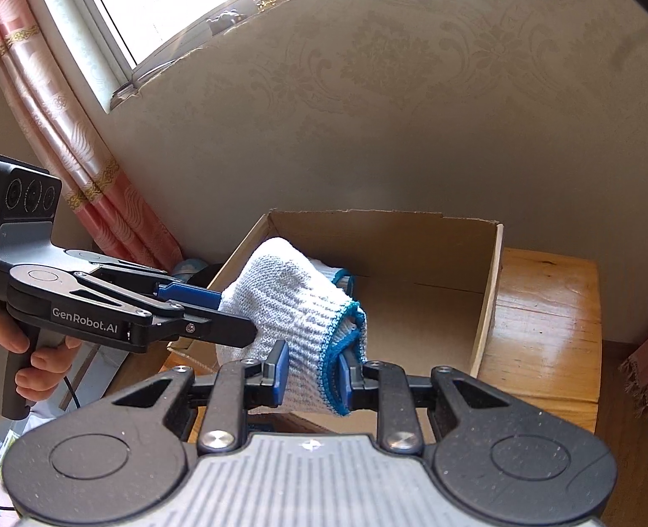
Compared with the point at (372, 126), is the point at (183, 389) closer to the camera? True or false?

True.

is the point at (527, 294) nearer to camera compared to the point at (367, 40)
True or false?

True.

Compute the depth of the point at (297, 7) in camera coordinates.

About 14.6in.

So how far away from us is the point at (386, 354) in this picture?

About 12.7in.

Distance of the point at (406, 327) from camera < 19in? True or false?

True.

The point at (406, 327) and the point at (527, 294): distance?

About 5.9in.

